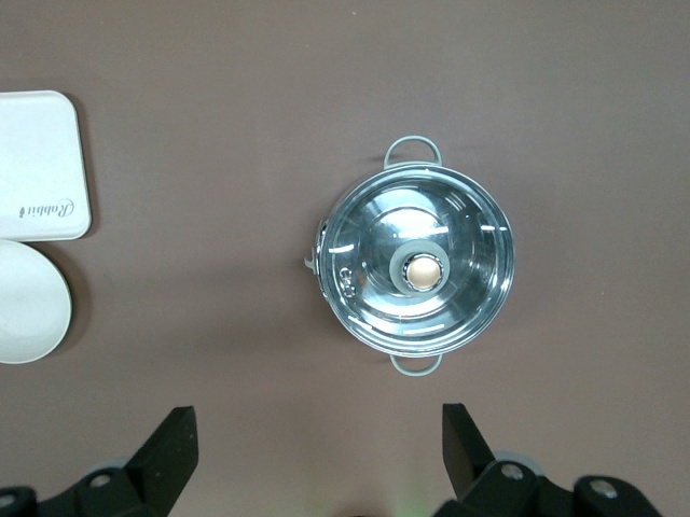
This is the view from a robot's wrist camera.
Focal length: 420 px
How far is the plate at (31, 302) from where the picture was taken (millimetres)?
669 mm

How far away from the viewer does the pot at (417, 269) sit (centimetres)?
47.4 cm

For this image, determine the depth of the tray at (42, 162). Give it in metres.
0.627 m

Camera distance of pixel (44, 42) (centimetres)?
60.4 cm

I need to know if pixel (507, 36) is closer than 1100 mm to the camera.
yes

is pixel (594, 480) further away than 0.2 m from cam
no

